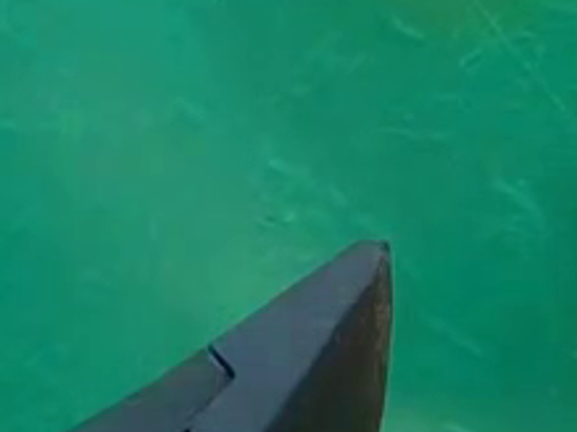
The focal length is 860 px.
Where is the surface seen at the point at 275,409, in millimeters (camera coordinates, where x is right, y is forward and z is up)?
(-1, 69, -15)

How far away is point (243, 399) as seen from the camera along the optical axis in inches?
2.78

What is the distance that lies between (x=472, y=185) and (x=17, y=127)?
0.16 meters

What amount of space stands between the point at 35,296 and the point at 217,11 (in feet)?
0.38

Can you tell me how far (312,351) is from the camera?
0.08 m

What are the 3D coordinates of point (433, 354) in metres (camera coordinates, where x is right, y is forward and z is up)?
(0.049, 0.288, -0.046)

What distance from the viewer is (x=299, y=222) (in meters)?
0.30

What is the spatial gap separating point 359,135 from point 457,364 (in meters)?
0.09

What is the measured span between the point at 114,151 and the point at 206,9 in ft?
0.20

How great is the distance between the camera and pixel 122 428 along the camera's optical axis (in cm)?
6.9

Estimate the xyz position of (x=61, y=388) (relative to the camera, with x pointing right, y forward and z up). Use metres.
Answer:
(-0.071, 0.314, -0.056)

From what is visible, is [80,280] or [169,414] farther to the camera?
[80,280]

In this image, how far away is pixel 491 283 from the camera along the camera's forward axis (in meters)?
0.29

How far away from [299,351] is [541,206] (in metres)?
0.22

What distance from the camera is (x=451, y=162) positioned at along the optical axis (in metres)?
0.29

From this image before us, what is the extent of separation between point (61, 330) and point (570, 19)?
0.20 meters

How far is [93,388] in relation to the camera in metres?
0.31

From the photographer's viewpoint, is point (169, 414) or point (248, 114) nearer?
point (169, 414)

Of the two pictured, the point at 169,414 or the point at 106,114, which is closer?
the point at 169,414

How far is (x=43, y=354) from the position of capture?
1.039ft

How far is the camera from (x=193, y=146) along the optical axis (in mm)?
315
